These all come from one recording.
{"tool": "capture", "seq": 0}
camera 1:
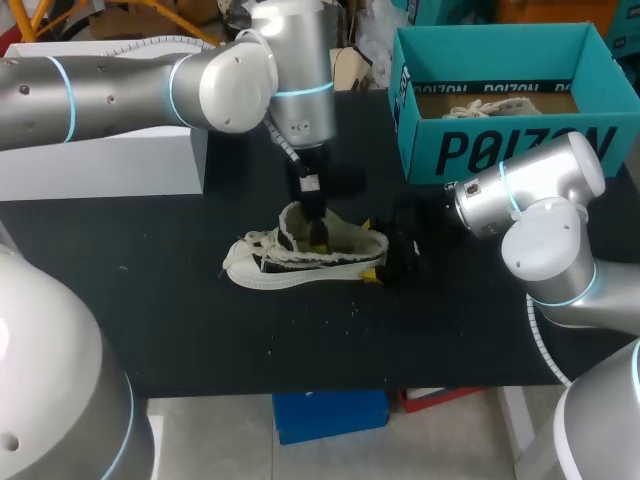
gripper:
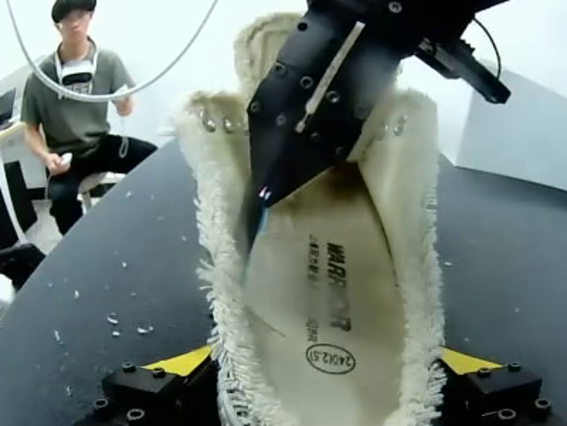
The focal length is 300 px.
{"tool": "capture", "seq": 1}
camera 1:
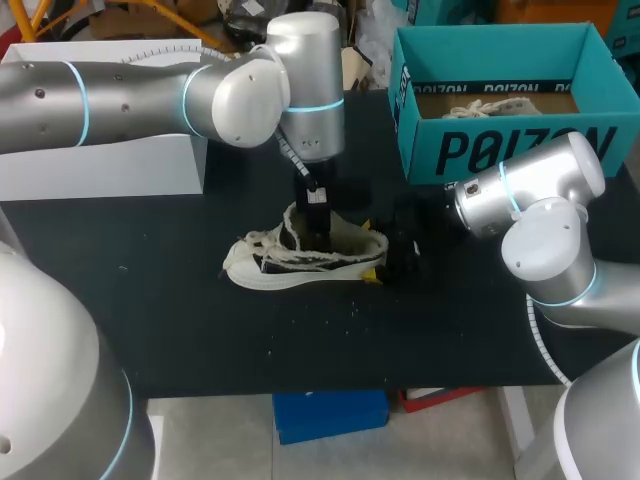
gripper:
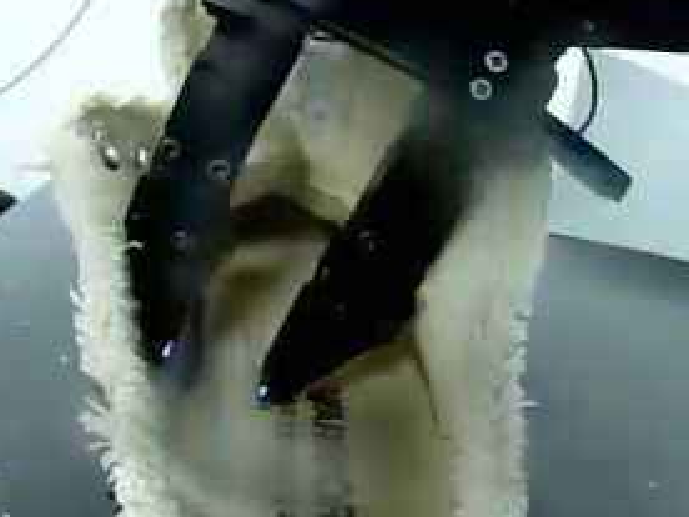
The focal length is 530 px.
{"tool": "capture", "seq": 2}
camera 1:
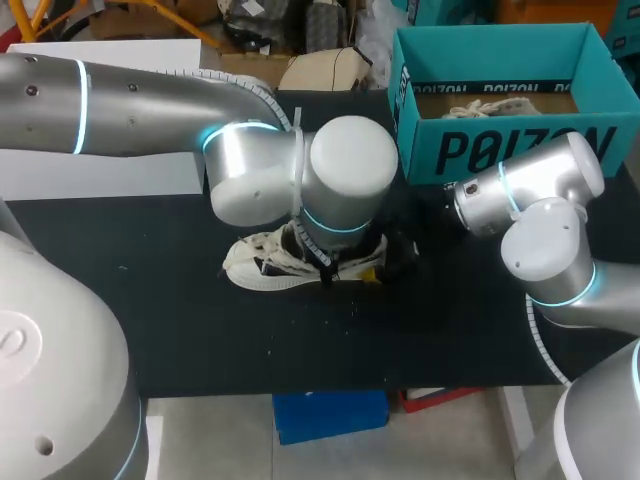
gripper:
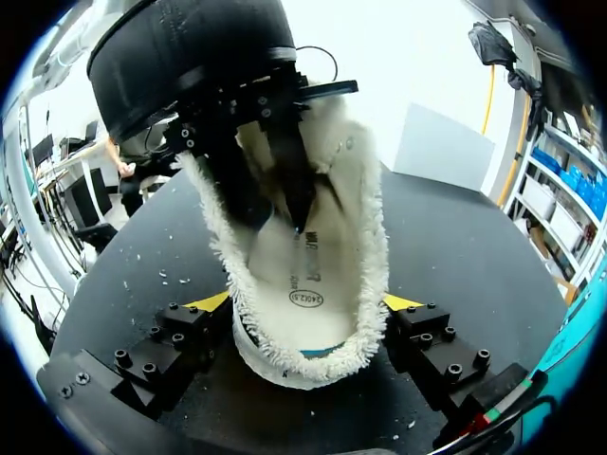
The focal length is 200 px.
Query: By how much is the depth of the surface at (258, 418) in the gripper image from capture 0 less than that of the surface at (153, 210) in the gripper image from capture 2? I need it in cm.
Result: 11.9 cm
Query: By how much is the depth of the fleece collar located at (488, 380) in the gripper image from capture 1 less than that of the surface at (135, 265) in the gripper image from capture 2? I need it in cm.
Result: 2.5 cm
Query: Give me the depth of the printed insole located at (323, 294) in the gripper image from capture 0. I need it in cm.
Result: About 10.7 cm
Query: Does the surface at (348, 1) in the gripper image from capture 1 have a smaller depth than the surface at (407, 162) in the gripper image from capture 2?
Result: Yes
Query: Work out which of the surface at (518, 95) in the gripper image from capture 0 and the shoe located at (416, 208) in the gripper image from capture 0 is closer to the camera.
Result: The shoe located at (416, 208) in the gripper image from capture 0
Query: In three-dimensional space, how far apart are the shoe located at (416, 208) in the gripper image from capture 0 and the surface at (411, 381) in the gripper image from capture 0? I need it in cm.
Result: About 5.9 cm
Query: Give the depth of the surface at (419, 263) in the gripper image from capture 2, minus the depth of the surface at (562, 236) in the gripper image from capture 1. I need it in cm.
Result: -21.5 cm
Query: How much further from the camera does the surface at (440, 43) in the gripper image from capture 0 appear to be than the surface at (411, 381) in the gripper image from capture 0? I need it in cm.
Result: About 2.8 cm
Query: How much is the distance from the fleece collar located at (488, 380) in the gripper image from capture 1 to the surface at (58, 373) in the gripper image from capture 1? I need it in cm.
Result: About 14.8 cm
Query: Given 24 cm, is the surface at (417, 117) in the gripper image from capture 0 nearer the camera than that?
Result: Yes
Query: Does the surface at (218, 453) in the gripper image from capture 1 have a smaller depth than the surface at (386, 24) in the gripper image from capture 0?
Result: No
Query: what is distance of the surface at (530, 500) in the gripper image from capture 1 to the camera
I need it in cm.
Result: About 14.1 cm
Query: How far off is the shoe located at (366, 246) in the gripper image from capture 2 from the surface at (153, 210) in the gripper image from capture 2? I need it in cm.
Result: About 22.9 cm
